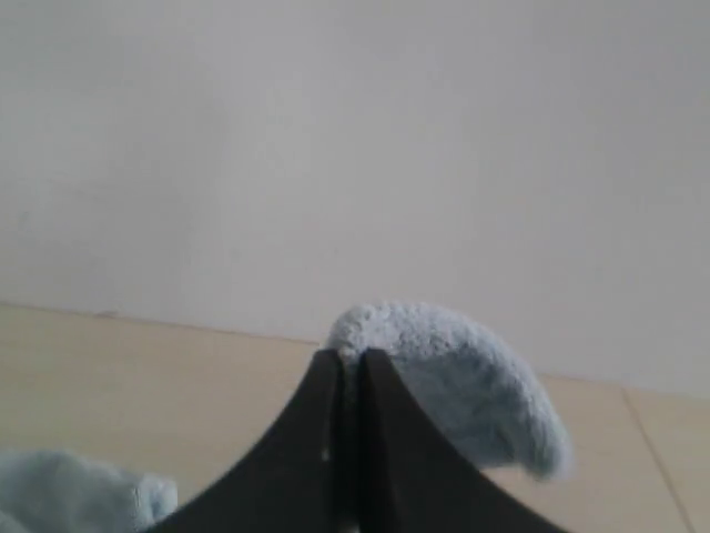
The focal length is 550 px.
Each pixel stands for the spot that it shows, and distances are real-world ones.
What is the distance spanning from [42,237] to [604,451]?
0.605 meters

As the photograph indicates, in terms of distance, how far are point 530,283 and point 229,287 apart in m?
0.314

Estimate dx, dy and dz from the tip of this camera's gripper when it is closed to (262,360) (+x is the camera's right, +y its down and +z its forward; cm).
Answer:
(-9.8, 9.3, 47.0)

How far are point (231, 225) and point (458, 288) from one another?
0.240m

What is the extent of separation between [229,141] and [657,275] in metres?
0.432

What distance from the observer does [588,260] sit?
0.538m

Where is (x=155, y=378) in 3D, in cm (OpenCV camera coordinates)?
(-19.8, 13.4, 55.1)

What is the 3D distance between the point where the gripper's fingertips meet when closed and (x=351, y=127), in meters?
0.380

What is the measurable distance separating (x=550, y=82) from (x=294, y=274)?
30.1 centimetres

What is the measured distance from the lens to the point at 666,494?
20.42 inches

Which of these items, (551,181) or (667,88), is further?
(551,181)

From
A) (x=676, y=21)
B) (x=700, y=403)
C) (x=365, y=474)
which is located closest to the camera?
(x=365, y=474)

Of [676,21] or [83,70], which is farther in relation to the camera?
[83,70]

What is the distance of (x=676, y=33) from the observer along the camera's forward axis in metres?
0.418

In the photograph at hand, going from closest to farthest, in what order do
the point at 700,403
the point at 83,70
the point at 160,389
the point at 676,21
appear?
the point at 676,21 < the point at 83,70 < the point at 160,389 < the point at 700,403

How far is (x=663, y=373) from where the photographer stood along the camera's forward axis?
614mm

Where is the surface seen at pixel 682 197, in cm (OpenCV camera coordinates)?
(29.5, -4.2, 49.4)

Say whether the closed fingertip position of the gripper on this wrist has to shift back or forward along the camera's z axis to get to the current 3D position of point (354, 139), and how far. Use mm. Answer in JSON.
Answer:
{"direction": "forward", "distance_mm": 362}

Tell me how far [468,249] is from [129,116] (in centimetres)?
33.6

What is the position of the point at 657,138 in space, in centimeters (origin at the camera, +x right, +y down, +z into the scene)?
(25.6, -8.9, 46.6)

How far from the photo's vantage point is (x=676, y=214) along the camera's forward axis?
0.505 metres

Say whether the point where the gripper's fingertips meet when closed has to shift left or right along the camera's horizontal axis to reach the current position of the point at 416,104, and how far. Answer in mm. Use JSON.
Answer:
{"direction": "right", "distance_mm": 54}

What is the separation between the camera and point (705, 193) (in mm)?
492

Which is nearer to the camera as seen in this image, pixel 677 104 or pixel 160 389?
pixel 677 104

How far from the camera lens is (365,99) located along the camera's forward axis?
1.514ft

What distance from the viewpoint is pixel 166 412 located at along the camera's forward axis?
0.517 m

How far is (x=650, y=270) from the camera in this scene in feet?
1.774
